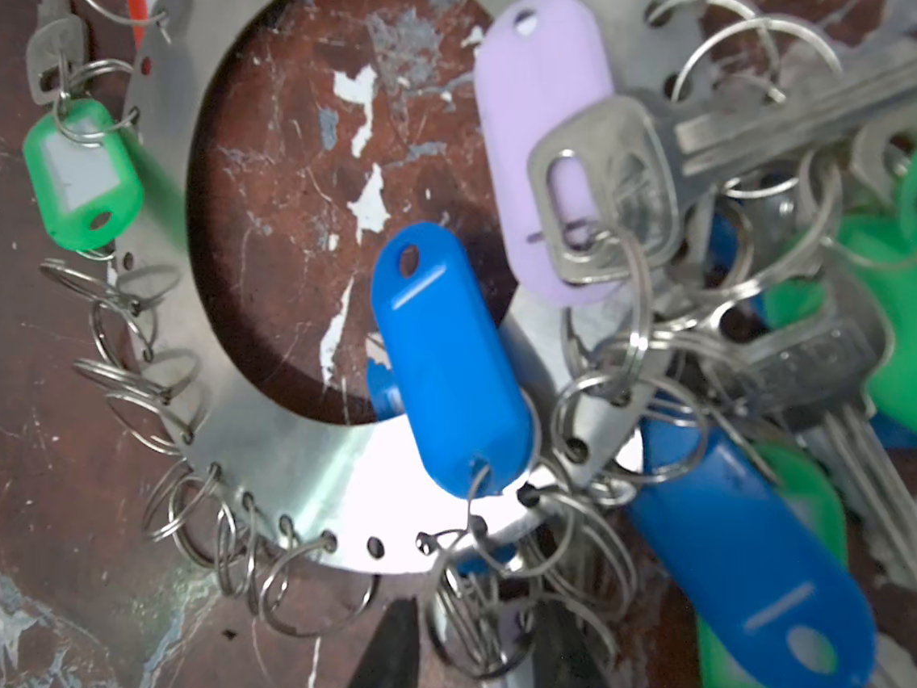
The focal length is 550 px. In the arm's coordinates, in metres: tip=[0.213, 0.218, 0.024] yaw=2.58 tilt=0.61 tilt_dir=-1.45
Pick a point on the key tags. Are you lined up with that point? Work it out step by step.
Key tags: at (79, 170)
Where the gripper would land if lowered straight down: (493, 586)
Offset right in the image ≈ -0.097 m
Offset up in the image ≈ 0.082 m
Image right, in the arm's axes = (cos(yaw), sin(yaw)) = (cos(2.58), sin(2.58)) = (-0.846, 0.533)
Image up, in the arm's axes = (-sin(yaw), cos(yaw)) = (-0.533, -0.846)
Move = offset right * image right + offset up * image up = -0.097 * (-0.846, 0.533) + 0.082 * (-0.533, -0.846) = (0.038, -0.121) m
Target = tip + move = (0.213, 0.218) + (0.038, -0.121) = (0.251, 0.097) m
Distance to move = sqrt(0.038^2 + (-0.121)^2) = 0.127 m
Lined up (within 0.02 m)? 0.127 >= 0.02, so no
